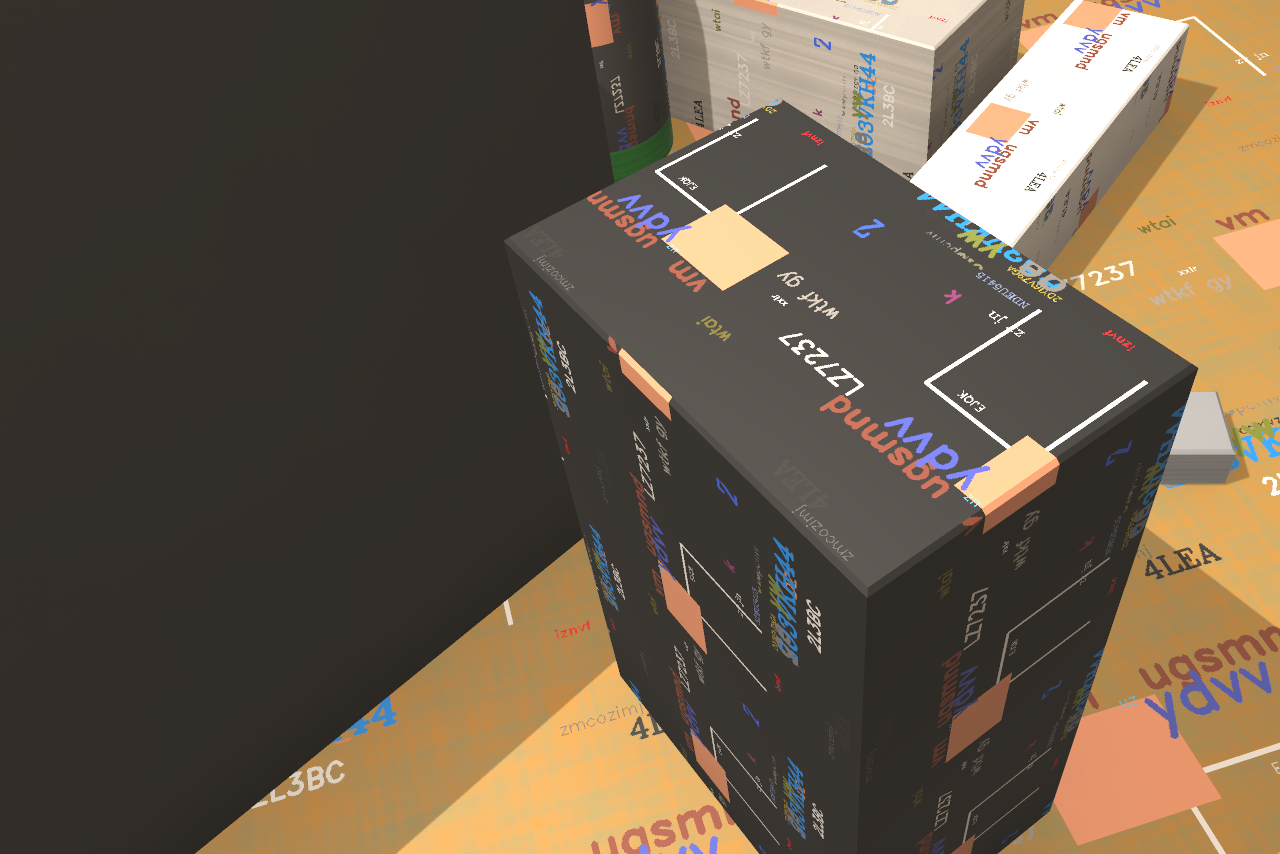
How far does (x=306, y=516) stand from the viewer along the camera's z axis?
27.7cm

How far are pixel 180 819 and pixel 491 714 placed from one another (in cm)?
8.4

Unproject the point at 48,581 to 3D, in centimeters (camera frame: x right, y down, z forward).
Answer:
(-11.9, 3.1, 23.6)

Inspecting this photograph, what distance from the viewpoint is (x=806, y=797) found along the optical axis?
0.228 metres

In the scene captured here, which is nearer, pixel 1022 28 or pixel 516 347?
pixel 516 347

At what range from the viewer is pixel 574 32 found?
0.259m

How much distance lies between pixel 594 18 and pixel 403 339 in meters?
0.208

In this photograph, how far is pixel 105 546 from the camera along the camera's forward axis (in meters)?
0.241

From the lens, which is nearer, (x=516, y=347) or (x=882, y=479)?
(x=882, y=479)

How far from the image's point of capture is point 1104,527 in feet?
0.625

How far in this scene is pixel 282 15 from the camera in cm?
21.0

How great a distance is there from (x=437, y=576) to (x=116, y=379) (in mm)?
120

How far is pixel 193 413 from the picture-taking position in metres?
0.240

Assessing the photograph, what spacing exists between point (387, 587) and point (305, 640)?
0.025 m

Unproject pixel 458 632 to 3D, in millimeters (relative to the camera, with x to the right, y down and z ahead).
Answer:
(-53, 60, 344)

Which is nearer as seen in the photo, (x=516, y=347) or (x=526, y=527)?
(x=516, y=347)

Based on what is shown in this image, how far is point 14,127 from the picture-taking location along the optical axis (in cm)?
18.8

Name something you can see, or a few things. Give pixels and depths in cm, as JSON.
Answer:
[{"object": "box", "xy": [844, 483], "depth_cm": 16.6}]
